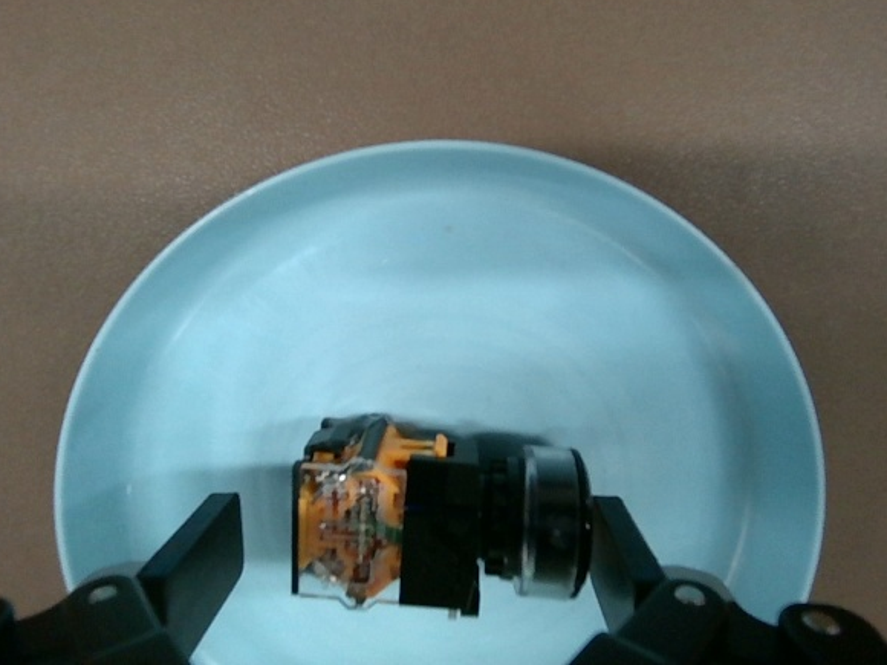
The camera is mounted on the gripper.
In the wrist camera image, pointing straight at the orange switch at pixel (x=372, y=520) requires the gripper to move up.
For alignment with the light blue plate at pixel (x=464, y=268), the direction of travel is right.
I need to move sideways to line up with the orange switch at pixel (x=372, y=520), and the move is 0.3 inches to the left.
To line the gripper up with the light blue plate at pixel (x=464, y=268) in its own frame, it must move 2.9 inches up.
